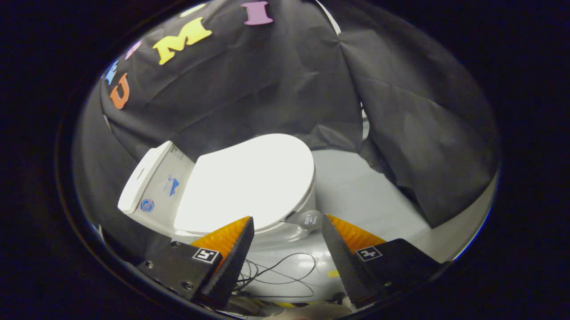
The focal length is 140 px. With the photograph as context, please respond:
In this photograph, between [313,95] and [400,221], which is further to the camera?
[313,95]

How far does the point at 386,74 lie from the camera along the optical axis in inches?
14.68

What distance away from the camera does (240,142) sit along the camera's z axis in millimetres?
1057

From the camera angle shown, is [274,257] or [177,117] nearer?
[274,257]

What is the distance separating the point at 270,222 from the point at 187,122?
3.342 feet

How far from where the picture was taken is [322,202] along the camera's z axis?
70.7cm

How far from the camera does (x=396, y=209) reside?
52.6cm

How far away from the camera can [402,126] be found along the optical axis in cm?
45.4

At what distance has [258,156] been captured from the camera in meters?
0.432

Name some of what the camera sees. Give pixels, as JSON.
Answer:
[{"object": "white toilet", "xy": [156, 190]}, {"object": "pale grey floor", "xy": [365, 195]}]

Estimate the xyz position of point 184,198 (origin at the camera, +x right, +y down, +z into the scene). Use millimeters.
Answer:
(-376, 151, 394)

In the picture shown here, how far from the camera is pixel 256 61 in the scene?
24.90 inches

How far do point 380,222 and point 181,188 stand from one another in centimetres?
86.6

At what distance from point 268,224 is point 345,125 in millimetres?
909

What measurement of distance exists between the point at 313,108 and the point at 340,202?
0.704 metres

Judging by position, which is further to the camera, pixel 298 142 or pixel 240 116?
pixel 240 116

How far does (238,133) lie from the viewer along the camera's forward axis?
3.263ft

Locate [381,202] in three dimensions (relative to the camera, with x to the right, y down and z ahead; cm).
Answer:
(47.3, 23.3, 59.3)
